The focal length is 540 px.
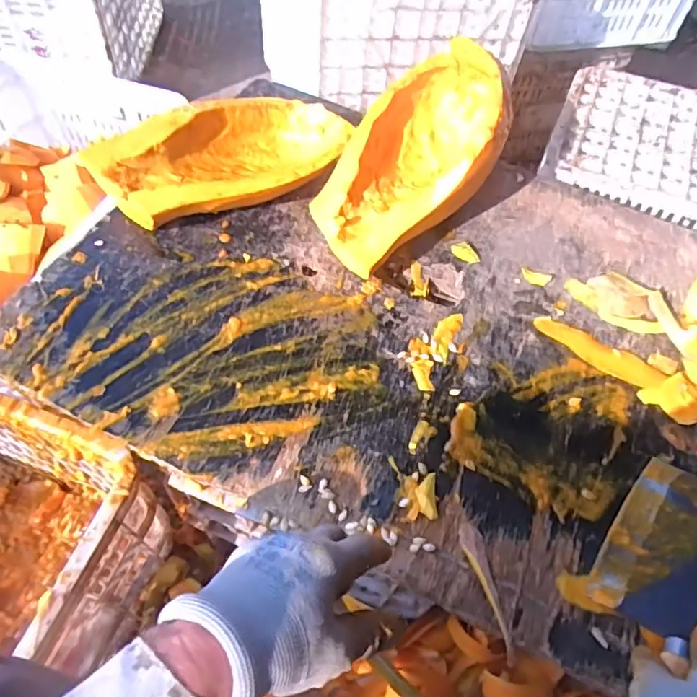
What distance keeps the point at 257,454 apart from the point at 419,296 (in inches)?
10.96

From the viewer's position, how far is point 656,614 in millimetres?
451

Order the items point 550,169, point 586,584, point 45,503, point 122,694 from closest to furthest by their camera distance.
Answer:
1. point 122,694
2. point 586,584
3. point 45,503
4. point 550,169

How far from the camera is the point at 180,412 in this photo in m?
0.552

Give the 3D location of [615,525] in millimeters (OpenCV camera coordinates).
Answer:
(253, 168, 511)

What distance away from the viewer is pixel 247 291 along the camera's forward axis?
0.645 meters

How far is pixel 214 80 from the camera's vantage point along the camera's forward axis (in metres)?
1.487

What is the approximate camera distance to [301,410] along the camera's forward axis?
56.3cm

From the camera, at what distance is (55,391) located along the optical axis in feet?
1.798

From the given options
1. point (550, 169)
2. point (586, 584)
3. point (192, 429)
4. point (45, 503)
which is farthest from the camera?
point (550, 169)

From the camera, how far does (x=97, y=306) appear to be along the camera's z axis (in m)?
0.611

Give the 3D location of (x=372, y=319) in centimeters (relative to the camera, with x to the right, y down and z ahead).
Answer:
(2.8, -3.4, 63.6)

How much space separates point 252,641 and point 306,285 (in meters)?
0.454

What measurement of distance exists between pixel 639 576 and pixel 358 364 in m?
0.329

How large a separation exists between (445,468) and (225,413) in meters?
0.230

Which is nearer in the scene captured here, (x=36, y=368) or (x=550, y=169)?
(x=36, y=368)

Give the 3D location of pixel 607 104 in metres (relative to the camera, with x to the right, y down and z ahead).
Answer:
(0.467, -0.440, 0.971)

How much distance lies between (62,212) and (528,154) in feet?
3.330

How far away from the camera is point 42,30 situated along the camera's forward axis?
1.143 m

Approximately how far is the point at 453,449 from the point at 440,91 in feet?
1.701

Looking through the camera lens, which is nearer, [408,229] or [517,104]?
[408,229]

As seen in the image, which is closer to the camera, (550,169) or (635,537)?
(635,537)

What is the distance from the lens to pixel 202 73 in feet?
4.907
